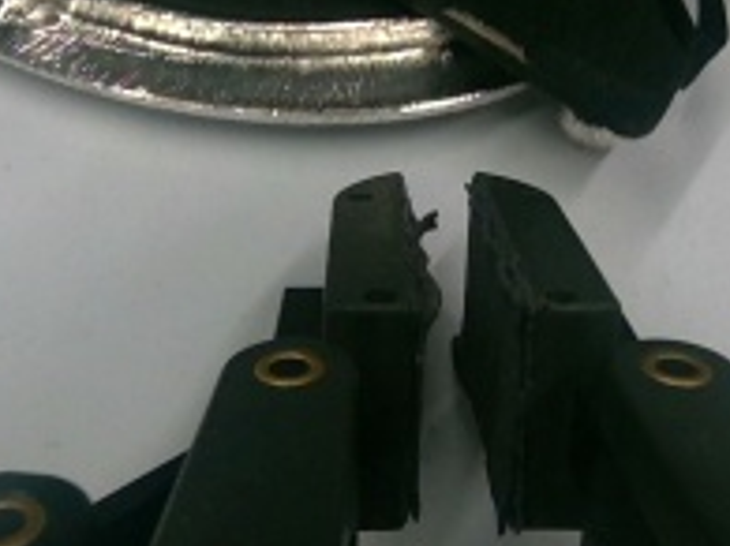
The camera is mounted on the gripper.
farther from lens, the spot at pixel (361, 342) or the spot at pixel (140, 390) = the spot at pixel (140, 390)
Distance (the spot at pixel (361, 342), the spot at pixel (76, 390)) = 0.053 m
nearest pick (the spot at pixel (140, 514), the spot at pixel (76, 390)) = the spot at pixel (140, 514)
